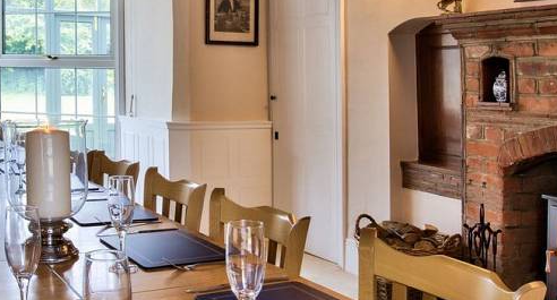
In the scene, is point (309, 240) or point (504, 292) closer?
point (504, 292)

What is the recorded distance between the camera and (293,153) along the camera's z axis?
5206 millimetres

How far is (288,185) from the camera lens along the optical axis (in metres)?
5.30

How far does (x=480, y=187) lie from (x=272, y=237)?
192 cm

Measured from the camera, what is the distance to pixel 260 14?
5364 mm

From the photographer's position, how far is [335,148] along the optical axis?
475 cm

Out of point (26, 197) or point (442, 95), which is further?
point (442, 95)

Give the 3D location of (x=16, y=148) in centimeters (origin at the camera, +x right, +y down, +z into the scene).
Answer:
(-109, 0, 303)

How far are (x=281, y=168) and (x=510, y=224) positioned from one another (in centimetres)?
205

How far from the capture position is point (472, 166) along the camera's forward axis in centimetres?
374

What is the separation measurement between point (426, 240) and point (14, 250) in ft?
9.17

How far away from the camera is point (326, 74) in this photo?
4812 millimetres

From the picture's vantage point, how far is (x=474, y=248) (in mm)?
3712

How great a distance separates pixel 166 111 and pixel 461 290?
4.04 meters

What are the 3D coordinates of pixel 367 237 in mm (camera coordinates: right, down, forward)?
(195, 193, 1716)

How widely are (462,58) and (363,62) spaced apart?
84 cm

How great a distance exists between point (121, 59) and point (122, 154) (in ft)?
3.12

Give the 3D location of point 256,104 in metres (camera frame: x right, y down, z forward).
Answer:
(-0.16, -0.33, 5.40)

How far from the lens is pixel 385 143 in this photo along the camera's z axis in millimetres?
4365

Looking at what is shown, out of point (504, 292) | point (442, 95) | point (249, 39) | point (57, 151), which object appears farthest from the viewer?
point (249, 39)

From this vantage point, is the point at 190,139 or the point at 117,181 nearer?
the point at 117,181

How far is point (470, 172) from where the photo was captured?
12.3 ft

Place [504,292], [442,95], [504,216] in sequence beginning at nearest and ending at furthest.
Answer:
[504,292] < [504,216] < [442,95]
